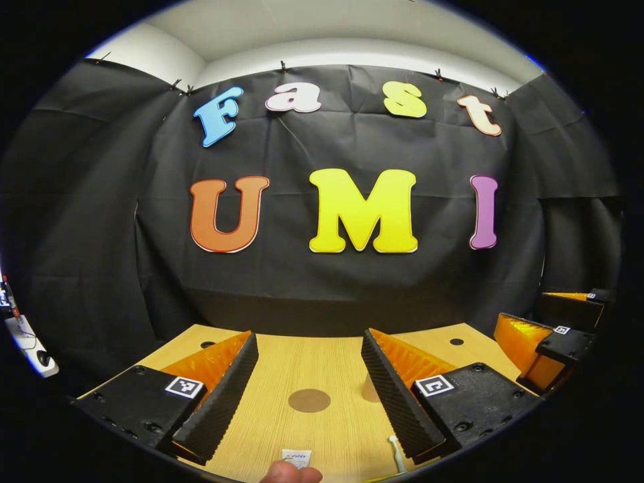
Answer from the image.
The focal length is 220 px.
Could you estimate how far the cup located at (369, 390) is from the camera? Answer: Roughly 34.4 cm from the viewpoint.
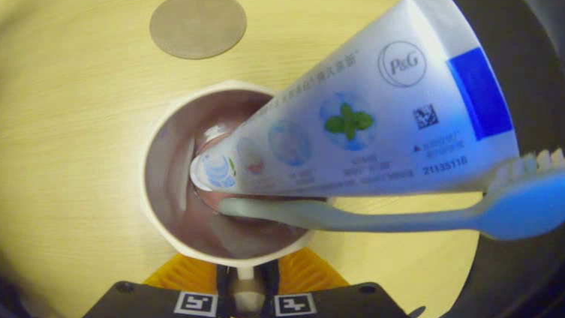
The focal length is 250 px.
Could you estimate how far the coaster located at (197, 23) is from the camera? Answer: Roughly 18.1 cm from the viewpoint.
